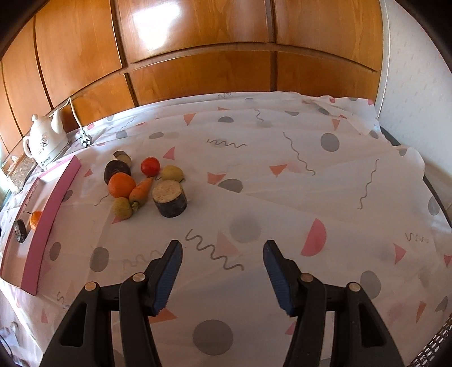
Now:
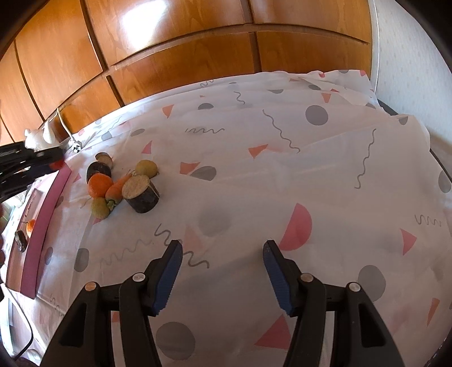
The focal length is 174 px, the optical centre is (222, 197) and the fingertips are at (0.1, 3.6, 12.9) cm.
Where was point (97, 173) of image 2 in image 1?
[119, 172]
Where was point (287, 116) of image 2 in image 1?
[304, 140]
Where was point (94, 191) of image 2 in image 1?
[116, 191]
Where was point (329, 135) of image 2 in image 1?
[339, 161]
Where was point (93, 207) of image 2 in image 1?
[115, 207]
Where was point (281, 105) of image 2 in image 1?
[298, 129]
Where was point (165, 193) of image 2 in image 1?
[193, 200]
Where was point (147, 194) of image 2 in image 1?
[179, 200]
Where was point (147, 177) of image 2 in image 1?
[178, 183]
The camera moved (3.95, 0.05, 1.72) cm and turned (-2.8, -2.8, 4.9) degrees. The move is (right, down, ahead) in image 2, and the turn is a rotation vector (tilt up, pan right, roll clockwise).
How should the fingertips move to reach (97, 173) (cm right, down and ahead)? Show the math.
In image 1: (119, 172)
Lens distortion: too large to triangulate
Depth by eye ≈ 20.5 cm
Right of the camera ≈ -18.2 cm
Down from the camera ≈ -3.5 cm
From the fingertips = (right, down, depth) - fingertips = (-18.2, -3.5, 20.5) - (0.1, 3.6, 12.9) = (-18.3, -7.1, 7.6) cm
Would closing now pinch that exact spot? no
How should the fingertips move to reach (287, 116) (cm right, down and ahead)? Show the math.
In image 1: (304, 140)
Lens distortion: too large to triangulate
Depth by eye ≈ 19.8 cm
Right of the camera ≈ 8.6 cm
Down from the camera ≈ -10.6 cm
From the fingertips = (right, down, depth) - fingertips = (8.6, -10.6, 19.8) - (0.1, 3.6, 12.9) = (8.5, -14.2, 6.9) cm
Would closing now pinch that exact spot? no
